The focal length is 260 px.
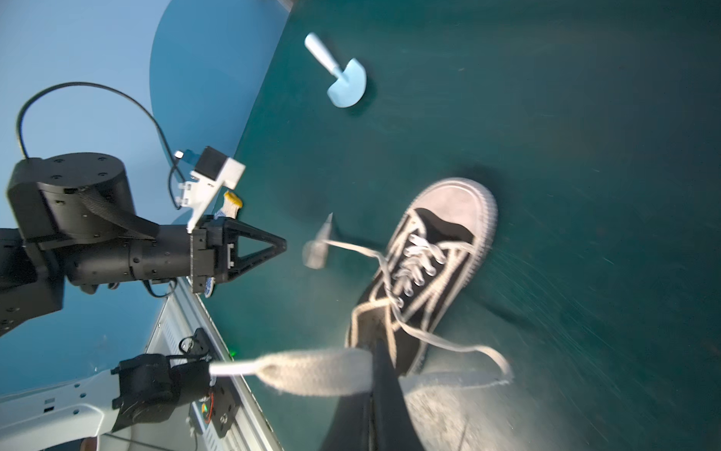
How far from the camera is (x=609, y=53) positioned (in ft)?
0.77

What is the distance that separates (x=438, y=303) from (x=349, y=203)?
199 mm

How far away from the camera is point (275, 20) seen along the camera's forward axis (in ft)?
2.01

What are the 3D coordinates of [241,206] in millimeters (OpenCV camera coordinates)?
(-261, -41, 576)

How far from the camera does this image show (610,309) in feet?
0.71

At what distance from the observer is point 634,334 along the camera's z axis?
0.21 m

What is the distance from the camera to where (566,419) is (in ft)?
0.74

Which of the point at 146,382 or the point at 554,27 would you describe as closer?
the point at 554,27

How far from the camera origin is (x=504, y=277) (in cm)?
26.5

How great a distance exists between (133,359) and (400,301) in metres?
0.46

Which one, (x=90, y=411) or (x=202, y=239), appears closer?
(x=202, y=239)

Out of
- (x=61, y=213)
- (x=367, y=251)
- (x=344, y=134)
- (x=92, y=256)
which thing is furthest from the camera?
(x=344, y=134)

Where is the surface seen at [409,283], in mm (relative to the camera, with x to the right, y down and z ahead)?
(50, 53, 261)

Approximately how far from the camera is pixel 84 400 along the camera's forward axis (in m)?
0.37

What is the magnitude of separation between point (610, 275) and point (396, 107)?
302mm

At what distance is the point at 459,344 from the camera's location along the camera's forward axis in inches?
11.10

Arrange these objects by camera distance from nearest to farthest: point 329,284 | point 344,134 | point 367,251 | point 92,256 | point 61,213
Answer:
point 61,213 < point 92,256 < point 367,251 < point 329,284 < point 344,134

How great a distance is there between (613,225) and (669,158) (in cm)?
6.5

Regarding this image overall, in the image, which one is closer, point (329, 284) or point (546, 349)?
point (546, 349)

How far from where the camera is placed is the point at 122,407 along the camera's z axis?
0.39 meters

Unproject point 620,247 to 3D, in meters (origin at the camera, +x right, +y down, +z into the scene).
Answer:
(0.222, 0.017, 0.217)

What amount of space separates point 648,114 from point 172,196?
82.6 centimetres

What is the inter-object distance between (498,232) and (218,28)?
683mm
